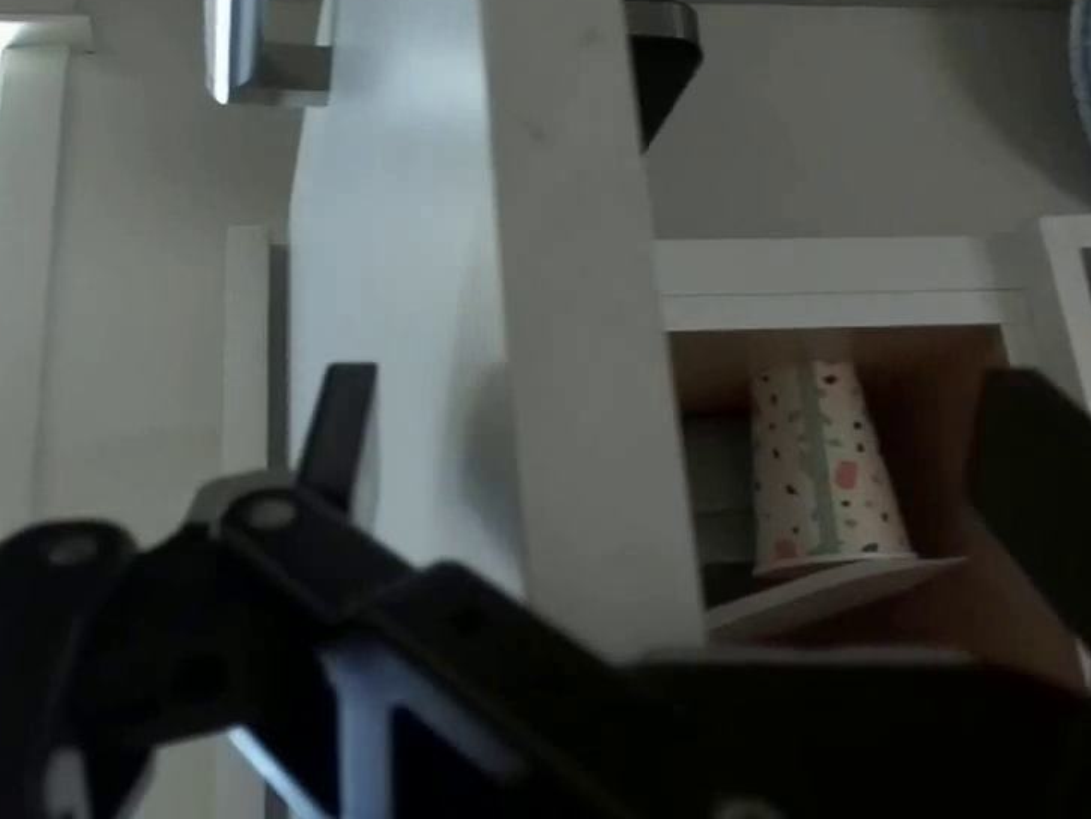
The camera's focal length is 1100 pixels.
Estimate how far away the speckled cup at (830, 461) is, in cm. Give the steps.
Real size ≈ 6.9 cm
Edges: (751, 471), (881, 456)
Apparent size = √((881 − 751)² + (471 − 456)²) = 131 px
Depth = focal length × real size ÷ apparent size = 1100 × 6.9 ÷ 131 = 57.9 cm
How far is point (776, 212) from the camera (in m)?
0.991
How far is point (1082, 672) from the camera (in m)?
0.521
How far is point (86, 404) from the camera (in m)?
0.838
